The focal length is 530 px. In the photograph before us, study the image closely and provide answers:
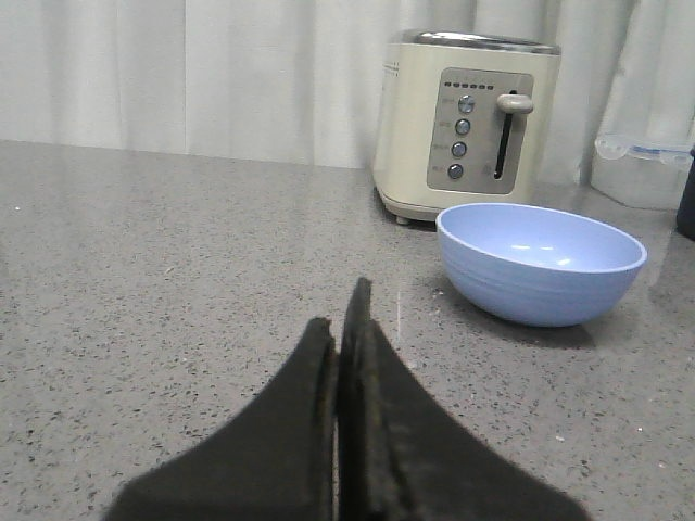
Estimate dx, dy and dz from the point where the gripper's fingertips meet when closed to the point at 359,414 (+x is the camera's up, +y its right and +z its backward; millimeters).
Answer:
(5, 2, 32)

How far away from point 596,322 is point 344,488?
1.070 feet

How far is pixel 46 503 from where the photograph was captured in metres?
0.198

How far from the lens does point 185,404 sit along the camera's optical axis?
256mm

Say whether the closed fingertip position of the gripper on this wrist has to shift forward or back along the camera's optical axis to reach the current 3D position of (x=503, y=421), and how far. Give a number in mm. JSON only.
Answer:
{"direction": "forward", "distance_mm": 146}

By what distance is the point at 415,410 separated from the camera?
0.077 meters

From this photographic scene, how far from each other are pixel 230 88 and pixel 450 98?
36.2 centimetres

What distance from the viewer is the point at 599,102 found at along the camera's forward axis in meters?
0.740

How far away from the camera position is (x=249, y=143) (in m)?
0.754

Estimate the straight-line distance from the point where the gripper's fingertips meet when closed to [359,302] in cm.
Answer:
2.0

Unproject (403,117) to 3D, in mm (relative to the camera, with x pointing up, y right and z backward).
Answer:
(112, 51, -496)

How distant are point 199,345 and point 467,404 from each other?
150mm

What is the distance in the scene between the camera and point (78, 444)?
227mm

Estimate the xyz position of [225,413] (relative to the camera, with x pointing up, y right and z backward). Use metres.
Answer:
(-0.081, -0.057, -0.251)

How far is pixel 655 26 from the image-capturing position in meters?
0.691

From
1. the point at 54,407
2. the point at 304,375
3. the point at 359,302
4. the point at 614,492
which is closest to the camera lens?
the point at 304,375

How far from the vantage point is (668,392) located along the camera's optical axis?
0.973ft

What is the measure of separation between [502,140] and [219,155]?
42.2 centimetres

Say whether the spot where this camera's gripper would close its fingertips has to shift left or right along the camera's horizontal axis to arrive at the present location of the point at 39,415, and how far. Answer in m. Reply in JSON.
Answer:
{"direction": "left", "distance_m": 0.137}

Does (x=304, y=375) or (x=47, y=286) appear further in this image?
(x=47, y=286)

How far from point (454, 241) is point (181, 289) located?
187mm

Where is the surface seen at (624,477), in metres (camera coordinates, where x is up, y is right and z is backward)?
(-0.103, 0.119, -0.233)

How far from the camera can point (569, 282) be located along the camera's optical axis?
30.6 cm

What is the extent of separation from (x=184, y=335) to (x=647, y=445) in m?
0.247

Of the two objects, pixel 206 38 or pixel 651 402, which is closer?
pixel 651 402

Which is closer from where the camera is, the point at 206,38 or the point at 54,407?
the point at 54,407

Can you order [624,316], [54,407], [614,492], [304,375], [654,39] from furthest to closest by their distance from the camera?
[654,39] > [624,316] > [54,407] > [614,492] > [304,375]
